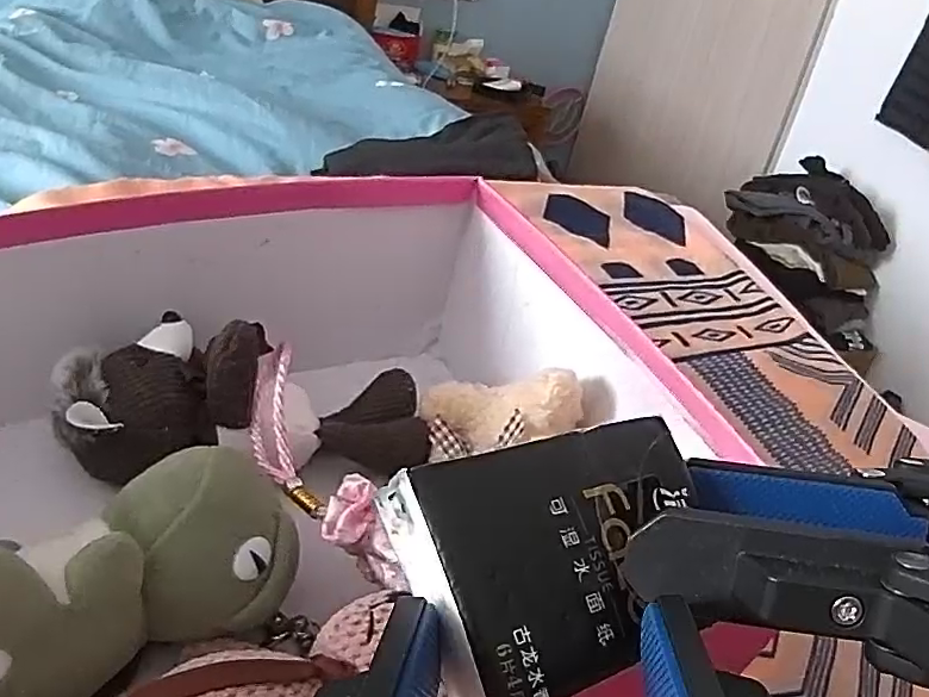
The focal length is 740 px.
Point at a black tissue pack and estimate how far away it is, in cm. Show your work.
Location: (542, 582)
Opposite edges: (517, 444), (601, 681)
Size in the image = sqrt((601 - 517)^2 + (681 - 444)^2) = 251 px
Real size: about 4.3 cm
Distance = focal length * real size / size in the image = 740 * 4.3 / 251 = 12.7 cm
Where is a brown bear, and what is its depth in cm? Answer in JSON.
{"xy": [161, 391], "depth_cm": 24.1}
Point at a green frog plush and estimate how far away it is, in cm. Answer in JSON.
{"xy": [161, 546], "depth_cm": 19.1}
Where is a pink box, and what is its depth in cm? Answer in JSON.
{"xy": [161, 206], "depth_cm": 24.6}
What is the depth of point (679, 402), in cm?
24.4
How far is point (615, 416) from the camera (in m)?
0.273
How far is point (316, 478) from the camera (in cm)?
29.1
